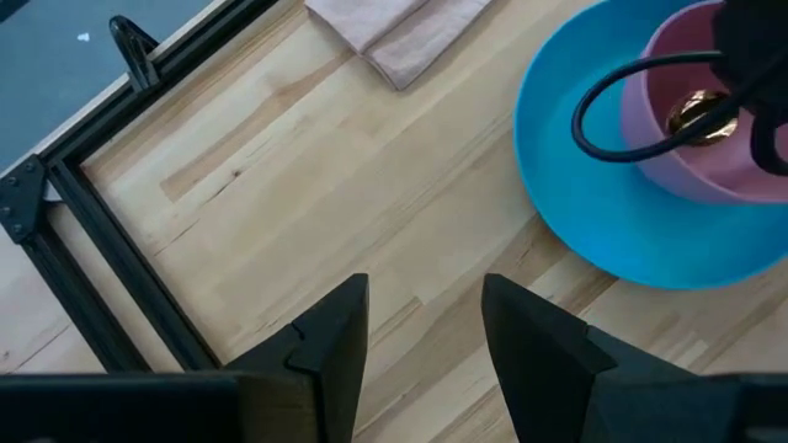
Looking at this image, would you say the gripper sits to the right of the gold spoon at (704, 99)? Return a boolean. False
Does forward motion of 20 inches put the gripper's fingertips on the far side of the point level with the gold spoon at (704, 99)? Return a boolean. True
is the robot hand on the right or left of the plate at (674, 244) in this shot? Left
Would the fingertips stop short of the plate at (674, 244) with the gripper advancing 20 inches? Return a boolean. False
